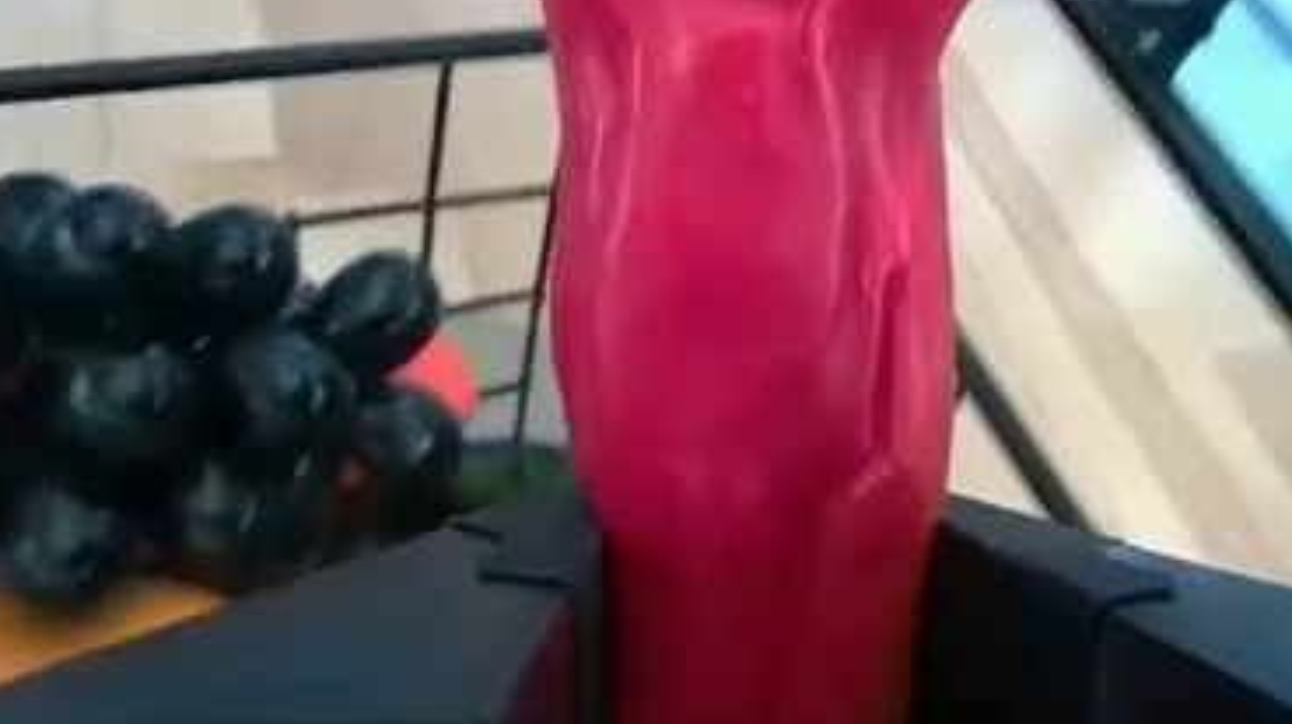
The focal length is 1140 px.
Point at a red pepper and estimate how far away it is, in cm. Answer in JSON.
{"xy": [765, 292], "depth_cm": 7.7}
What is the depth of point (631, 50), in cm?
7.7
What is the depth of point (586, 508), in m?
0.09
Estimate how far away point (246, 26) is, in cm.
36.7
